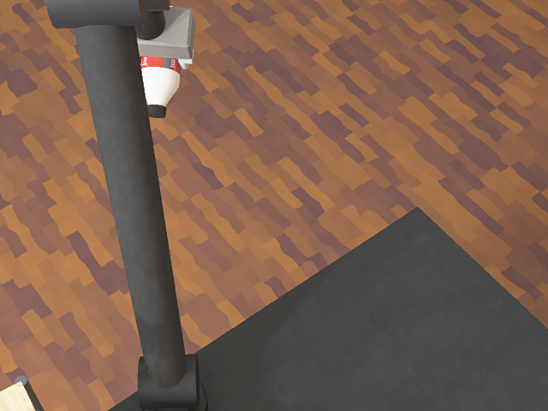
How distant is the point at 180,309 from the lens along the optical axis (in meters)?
2.41

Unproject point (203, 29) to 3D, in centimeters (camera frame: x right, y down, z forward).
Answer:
(-25.1, -62.4, 308.7)

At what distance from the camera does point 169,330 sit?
3.627 ft

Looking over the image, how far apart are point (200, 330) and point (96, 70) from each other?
1630 mm

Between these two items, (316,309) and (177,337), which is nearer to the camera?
(177,337)

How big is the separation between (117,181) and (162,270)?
0.510ft

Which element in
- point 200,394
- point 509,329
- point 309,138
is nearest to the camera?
point 200,394

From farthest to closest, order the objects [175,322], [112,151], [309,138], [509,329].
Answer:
1. [309,138]
2. [509,329]
3. [175,322]
4. [112,151]

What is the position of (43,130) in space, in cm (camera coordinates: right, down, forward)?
(-74.5, -24.2, 281.1)

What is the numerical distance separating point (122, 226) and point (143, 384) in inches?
12.30

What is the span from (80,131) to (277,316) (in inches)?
63.03

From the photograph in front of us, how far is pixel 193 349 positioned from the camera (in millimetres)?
2339

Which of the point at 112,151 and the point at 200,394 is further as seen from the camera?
the point at 200,394

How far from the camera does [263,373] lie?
52.59 inches

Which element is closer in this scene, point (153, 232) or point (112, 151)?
point (112, 151)

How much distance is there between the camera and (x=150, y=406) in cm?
120.2

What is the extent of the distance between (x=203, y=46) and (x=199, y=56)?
4.8 cm

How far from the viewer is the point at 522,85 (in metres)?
2.91

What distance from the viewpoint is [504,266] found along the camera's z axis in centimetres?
248.4

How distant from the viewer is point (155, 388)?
1.19 meters

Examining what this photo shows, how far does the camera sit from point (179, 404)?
1.20 m

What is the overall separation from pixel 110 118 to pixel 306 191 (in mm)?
1819

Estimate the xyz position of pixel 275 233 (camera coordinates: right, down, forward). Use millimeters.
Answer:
(4, 82, 2562)
